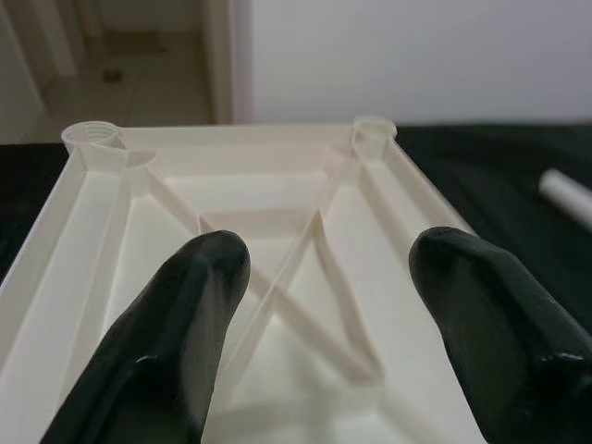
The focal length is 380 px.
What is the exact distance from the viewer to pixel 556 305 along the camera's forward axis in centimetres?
6.3

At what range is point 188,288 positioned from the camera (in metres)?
0.068

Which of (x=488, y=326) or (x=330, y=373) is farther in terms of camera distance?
(x=330, y=373)

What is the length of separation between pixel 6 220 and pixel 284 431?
0.282 meters

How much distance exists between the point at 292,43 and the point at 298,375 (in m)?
0.358

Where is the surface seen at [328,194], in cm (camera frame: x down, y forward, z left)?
(-2.8, 38.1, -3.2)

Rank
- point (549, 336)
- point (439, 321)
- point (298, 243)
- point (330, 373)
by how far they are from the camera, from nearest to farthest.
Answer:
point (549, 336), point (439, 321), point (330, 373), point (298, 243)

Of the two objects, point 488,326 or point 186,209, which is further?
point 186,209

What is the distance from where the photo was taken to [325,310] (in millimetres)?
272

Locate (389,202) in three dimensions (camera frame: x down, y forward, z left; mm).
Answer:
(-20, 366, -91)

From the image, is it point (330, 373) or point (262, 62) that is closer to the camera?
point (330, 373)

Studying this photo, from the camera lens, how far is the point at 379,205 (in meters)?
0.367

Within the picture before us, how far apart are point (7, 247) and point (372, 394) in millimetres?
287

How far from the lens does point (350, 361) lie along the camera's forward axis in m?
0.241

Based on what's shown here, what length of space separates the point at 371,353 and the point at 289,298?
0.069m

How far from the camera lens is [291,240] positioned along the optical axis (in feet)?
1.067

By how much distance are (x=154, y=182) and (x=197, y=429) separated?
32.0cm

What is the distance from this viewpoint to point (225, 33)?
0.435m

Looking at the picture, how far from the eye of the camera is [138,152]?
0.365 metres

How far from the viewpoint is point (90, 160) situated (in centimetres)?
35.7

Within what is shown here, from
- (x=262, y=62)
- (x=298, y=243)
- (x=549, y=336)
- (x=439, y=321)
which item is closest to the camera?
(x=549, y=336)

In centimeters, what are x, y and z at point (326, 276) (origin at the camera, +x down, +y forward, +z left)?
(4.4, 30.3, -2.3)

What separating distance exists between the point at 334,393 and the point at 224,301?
166mm
